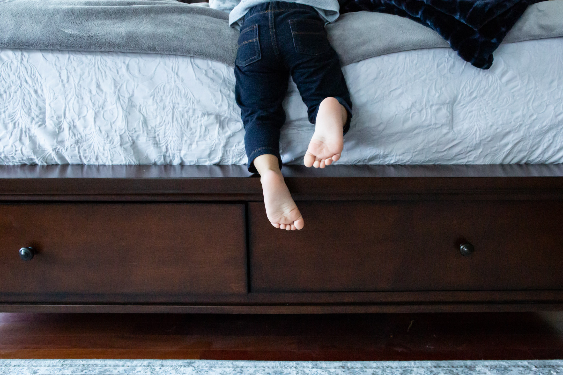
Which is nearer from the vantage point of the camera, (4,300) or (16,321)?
(4,300)

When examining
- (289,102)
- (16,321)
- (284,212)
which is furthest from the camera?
(16,321)

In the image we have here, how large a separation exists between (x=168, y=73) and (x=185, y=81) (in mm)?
37

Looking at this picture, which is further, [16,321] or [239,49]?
[16,321]

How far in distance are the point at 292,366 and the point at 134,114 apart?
2.02 ft

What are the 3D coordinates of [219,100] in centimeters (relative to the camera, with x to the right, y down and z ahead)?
(-13, -18, 76)

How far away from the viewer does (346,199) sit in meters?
0.70

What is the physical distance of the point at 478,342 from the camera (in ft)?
2.72

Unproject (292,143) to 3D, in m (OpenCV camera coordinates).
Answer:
(0.02, -0.09, 0.78)

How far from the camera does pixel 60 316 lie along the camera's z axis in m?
0.94

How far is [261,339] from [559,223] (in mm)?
674

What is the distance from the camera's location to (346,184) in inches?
26.9

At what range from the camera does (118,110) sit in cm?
75

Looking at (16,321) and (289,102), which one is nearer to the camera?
(289,102)

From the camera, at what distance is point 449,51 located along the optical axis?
0.76m

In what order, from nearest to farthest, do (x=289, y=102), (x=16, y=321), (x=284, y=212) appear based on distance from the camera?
(x=284, y=212) → (x=289, y=102) → (x=16, y=321)

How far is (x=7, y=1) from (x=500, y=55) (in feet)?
3.45

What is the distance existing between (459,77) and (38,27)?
864 millimetres

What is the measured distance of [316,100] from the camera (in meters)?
0.72

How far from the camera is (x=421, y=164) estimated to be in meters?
0.79

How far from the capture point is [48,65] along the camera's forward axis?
754 mm

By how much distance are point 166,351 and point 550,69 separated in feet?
3.35

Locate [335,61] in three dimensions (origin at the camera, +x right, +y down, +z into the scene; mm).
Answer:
(109, -253, 734)
